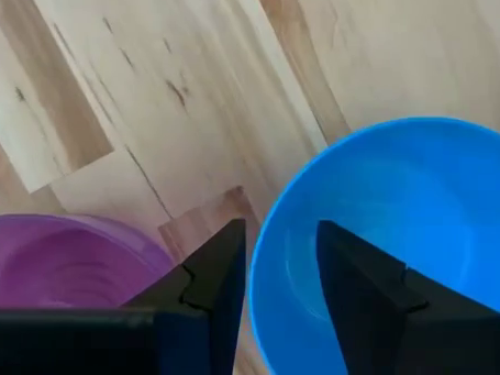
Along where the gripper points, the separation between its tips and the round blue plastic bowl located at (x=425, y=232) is 4.1 cm.
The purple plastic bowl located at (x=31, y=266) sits 15.9 cm from the camera.
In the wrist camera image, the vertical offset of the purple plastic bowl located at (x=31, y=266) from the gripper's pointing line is 3.5 cm down.
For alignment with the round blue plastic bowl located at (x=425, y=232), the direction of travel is right.
